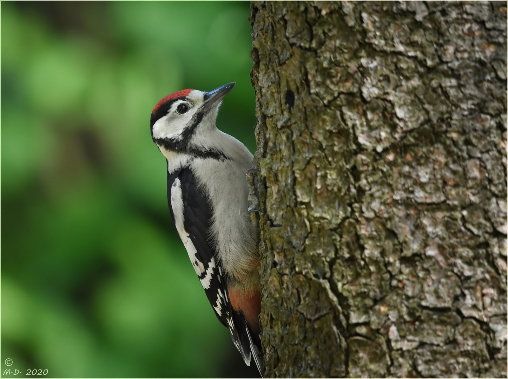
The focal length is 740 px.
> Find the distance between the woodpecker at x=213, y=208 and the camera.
The distance between the camera and the woodpecker at x=213, y=208 comes out to 484 mm.
